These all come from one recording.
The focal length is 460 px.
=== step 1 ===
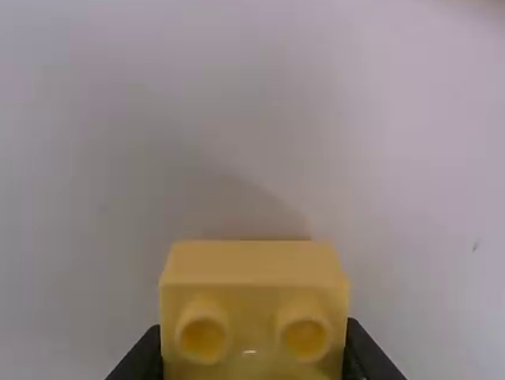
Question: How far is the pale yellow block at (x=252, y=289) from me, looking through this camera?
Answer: about 78 mm

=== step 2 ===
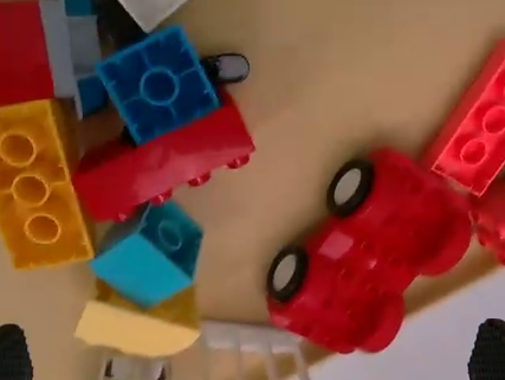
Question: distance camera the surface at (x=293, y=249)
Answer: about 220 mm

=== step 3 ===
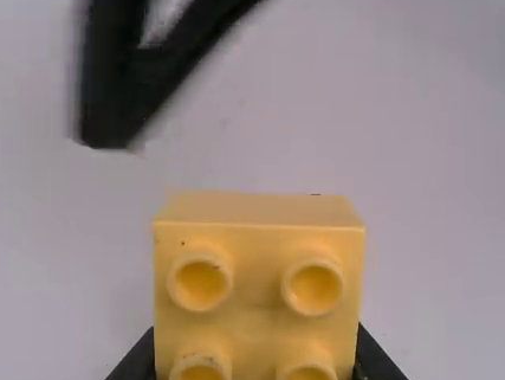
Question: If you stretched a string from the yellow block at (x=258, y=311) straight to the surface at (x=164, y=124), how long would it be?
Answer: about 239 mm

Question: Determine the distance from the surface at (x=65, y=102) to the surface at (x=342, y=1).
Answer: about 235 mm

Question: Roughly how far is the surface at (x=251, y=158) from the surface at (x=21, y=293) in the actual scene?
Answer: about 154 mm

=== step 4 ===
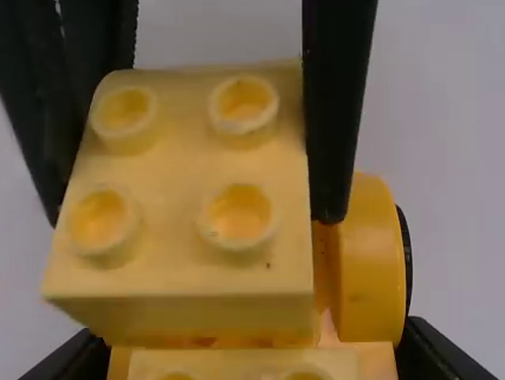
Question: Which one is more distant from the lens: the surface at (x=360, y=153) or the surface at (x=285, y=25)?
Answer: the surface at (x=285, y=25)

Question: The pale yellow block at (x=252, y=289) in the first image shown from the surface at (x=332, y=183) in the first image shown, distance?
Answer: about 33 mm

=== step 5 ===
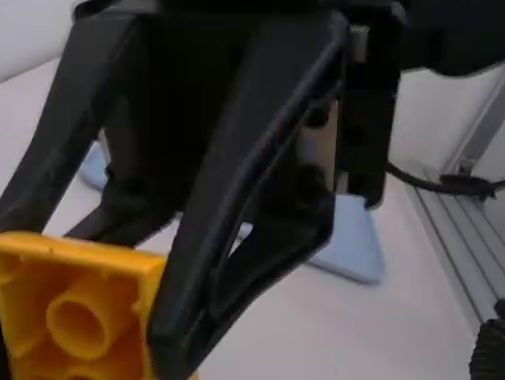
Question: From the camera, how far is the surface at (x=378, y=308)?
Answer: about 513 mm

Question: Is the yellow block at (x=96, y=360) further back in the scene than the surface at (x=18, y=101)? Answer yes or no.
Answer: no

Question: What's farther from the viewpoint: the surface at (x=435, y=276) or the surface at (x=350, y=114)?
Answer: the surface at (x=435, y=276)

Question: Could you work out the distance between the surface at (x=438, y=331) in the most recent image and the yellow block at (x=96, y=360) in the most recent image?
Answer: about 508 mm

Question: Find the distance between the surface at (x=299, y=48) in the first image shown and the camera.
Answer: about 95 mm

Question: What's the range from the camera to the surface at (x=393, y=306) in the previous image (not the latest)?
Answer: about 77 mm

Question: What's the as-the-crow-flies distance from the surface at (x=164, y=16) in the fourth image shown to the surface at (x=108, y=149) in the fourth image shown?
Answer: about 120 mm

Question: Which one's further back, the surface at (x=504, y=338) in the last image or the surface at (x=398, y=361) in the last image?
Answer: the surface at (x=398, y=361) in the last image

